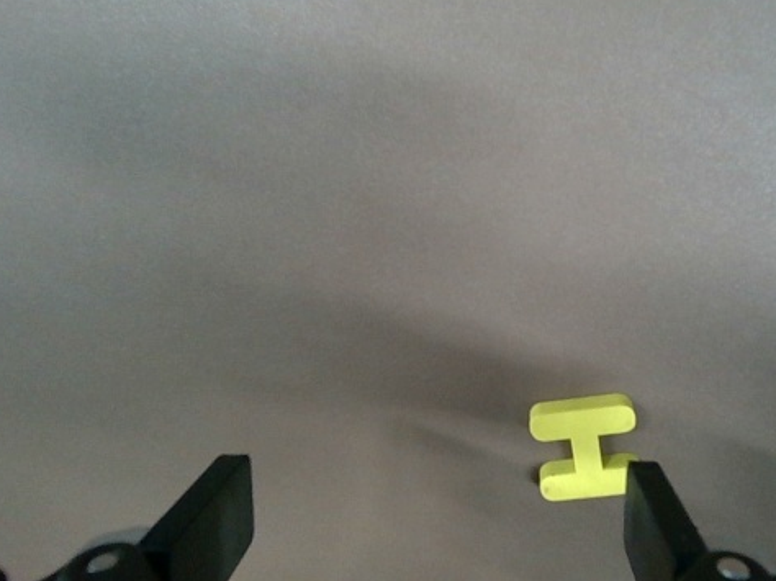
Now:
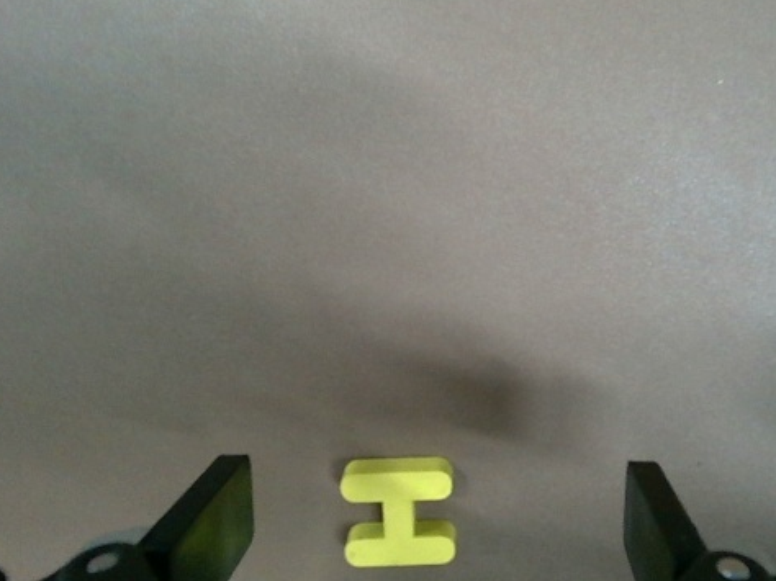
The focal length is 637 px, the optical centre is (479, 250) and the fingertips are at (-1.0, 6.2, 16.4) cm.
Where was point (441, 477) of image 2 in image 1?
[624, 410]
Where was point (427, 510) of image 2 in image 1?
[611, 444]
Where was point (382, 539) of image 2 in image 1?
[573, 474]
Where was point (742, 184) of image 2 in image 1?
out of view
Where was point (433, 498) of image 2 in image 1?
[618, 431]
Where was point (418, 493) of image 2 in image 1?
[603, 427]
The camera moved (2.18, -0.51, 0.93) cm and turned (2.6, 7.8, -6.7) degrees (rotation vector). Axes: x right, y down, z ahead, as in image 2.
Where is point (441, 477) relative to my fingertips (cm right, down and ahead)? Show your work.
Match in image 1: (624, 410)
Lens distortion: small
Corrected for the turn = (624, 410) rotated by (-2.6, -7.8, 6.7) degrees = (515, 448)
Disparity in x = 515 - 441 = 74 px
Pixels from centre = 515 - 479 = 36 px
Depth = (focal length × move right - pixels from centre × move ahead) / disparity = (637 × 2.18 - 36 × 0.93) / 74 = (1388.66 - 33.48) / 74 = 1355.18 / 74 = 18.3 cm
Right of the camera = (x - centre x) × depth / focal length = (441 - 479) × 18.3 / 637 = -1.1 cm
Down from the camera = (y - centre y) × depth / focal length = (477 - 250) × 18.3 / 637 = 6.5 cm
From the fingertips = (right, down, depth) - fingertips = (-1.1, 6.5, 18.3) - (-1.0, 6.2, 16.4) = (-0.1, 0.3, 1.9) cm
Would closing now pinch that exact spot? no
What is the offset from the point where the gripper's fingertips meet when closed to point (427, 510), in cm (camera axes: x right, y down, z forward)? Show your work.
Match in image 1: (611, 444)
Lens distortion: small
Corrected for the turn = (611, 444) rotated by (-2.6, -7.8, 6.7) degrees = (499, 482)
Disparity in x = 499 - 427 = 72 px
Pixels from centre = 499 - 479 = 20 px
Depth = (focal length × move right - pixels from centre × move ahead) / disparity = (637 × 2.18 - 20 × 0.93) / 72 = (1388.66 - 18.6) / 72 = 1370.06 / 72 = 19.0 cm
Right of the camera = (x - centre x) × depth / focal length = (427 - 479) × 19.0 / 637 = -1.6 cm
Down from the camera = (y - centre y) × depth / focal length = (510 - 250) × 19.0 / 637 = 7.8 cm
From the fingertips = (right, down, depth) - fingertips = (-1.6, 7.8, 19.0) - (-1.0, 6.2, 16.4) = (-0.6, 1.6, 2.6) cm
Would closing now pinch that exact spot? no
